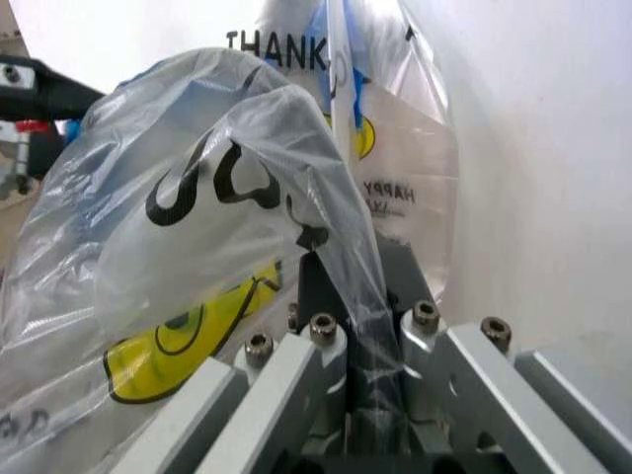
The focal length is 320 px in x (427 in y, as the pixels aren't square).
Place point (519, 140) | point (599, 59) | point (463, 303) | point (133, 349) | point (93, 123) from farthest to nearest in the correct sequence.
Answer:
point (463, 303)
point (519, 140)
point (599, 59)
point (93, 123)
point (133, 349)

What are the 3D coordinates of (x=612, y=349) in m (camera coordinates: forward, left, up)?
(0.397, -0.379, -0.101)

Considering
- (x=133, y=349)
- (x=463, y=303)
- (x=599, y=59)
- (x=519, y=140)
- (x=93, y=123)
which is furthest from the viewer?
(x=463, y=303)

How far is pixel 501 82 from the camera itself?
0.354 m

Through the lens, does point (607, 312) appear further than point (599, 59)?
Yes

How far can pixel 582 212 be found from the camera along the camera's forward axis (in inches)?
14.26

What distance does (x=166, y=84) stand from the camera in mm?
135

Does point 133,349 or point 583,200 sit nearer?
point 133,349

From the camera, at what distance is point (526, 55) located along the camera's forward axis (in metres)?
0.336

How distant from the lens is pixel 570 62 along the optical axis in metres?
0.322

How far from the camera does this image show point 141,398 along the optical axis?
0.126 metres

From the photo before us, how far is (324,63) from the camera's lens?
0.405 metres

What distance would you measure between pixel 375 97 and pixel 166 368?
0.344m

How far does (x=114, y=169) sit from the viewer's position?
0.139m

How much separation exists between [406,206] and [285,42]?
219mm

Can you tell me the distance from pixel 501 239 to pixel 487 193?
5.2cm

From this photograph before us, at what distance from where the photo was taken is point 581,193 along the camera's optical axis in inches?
14.03

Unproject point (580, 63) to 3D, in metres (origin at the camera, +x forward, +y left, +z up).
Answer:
(0.319, -0.273, 0.136)

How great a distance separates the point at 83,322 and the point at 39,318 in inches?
0.86

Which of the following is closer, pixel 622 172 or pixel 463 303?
pixel 622 172

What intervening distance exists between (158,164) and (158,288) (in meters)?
0.039

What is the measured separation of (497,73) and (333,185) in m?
0.346

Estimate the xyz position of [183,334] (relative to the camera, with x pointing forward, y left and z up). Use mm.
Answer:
(126, 51, -27)
